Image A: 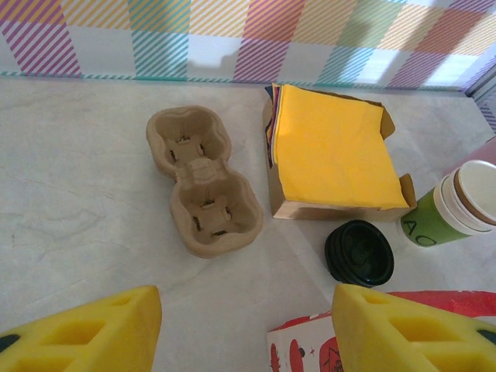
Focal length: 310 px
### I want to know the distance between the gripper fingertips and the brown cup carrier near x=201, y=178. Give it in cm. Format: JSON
{"value_cm": 30.2}

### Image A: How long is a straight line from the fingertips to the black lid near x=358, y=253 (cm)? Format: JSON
{"value_cm": 36.7}

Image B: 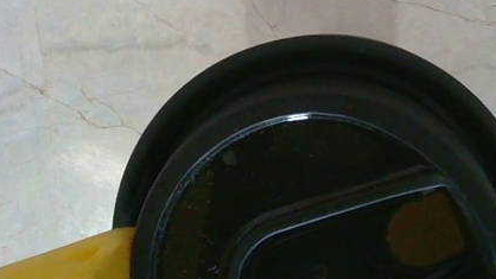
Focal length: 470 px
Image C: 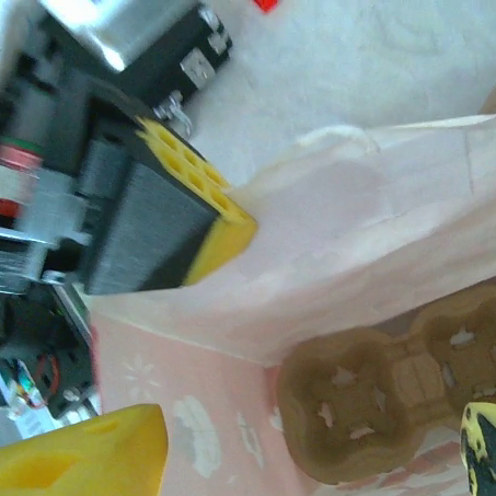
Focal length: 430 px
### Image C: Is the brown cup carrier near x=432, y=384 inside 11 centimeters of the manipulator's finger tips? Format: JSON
{"value": false}

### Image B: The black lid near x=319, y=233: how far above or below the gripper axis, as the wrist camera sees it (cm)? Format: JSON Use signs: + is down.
{"down_cm": -0.9}

